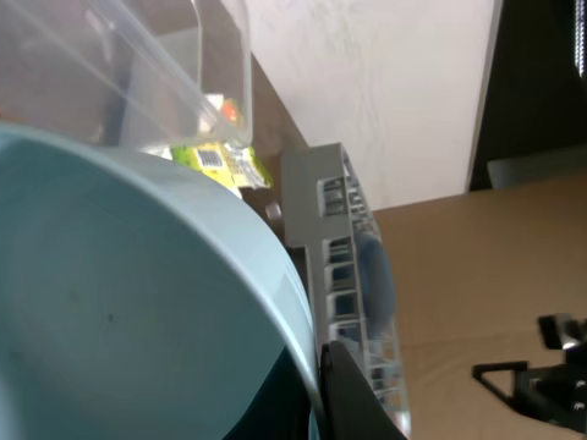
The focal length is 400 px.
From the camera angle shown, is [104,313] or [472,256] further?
[472,256]

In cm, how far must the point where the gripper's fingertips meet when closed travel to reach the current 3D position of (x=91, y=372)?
7.8

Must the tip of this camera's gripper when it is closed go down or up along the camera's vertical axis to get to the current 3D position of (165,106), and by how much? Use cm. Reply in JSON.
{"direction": "up", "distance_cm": 9.0}

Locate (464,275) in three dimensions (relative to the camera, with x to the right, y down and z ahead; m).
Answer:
(0.472, 0.154, 1.068)

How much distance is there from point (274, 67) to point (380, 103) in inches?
8.69

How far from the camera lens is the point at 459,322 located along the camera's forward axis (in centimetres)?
103.9

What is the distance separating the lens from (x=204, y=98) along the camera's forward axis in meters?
0.19

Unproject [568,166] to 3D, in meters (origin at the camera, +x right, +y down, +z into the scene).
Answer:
(0.771, -0.150, 1.062)

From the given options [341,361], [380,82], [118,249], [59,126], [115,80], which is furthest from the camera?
[380,82]

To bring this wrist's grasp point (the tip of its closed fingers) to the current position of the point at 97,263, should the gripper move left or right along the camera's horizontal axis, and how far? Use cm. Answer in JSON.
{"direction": "left", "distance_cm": 6.4}

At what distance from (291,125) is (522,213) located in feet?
2.41

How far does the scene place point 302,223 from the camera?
596mm

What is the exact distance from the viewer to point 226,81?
0.26m

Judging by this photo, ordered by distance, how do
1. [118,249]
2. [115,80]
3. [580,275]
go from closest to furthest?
[118,249] < [115,80] < [580,275]

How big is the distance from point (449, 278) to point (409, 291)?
0.12 metres

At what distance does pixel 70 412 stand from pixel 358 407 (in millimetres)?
108

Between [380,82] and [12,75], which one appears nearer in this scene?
[12,75]

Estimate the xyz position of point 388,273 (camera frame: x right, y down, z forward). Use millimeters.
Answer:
(178, 99, 734)

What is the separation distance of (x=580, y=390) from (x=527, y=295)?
0.69m

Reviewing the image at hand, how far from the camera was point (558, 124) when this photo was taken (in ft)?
3.13

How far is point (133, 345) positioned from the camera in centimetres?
12.8

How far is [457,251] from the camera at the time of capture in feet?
3.59

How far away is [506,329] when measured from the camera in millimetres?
991

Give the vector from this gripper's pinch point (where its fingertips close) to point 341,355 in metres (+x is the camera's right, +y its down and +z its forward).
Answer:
(0.005, -0.006, -0.013)

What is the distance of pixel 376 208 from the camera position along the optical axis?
1.20 metres

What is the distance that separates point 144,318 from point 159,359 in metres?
0.01

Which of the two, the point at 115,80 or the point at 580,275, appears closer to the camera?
the point at 115,80
